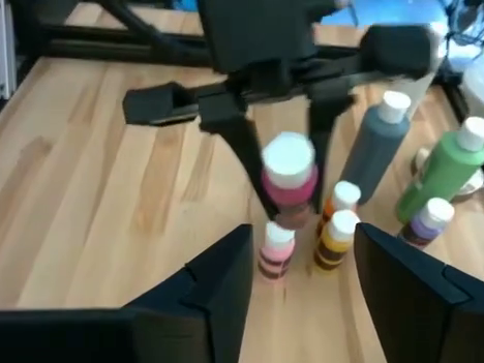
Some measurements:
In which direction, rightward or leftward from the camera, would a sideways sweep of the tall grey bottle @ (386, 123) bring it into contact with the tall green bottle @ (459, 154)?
Rightward.
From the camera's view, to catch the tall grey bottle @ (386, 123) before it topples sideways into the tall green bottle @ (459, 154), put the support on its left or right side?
Right.
